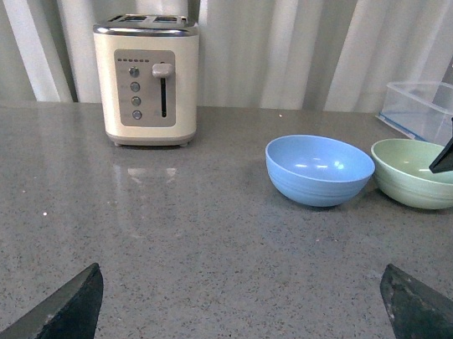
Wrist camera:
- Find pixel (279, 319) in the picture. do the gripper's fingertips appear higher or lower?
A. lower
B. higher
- B.
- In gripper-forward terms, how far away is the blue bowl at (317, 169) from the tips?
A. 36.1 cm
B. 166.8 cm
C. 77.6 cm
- A.
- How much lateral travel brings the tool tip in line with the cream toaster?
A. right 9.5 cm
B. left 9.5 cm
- B.
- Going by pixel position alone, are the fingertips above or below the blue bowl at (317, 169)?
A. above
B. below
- B.
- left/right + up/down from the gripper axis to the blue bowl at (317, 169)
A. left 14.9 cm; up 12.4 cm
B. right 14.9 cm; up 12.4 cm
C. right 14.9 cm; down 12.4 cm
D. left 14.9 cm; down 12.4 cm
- C.
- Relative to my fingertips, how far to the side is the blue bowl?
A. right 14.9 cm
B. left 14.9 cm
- A.
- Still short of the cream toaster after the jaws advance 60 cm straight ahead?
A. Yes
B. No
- B.
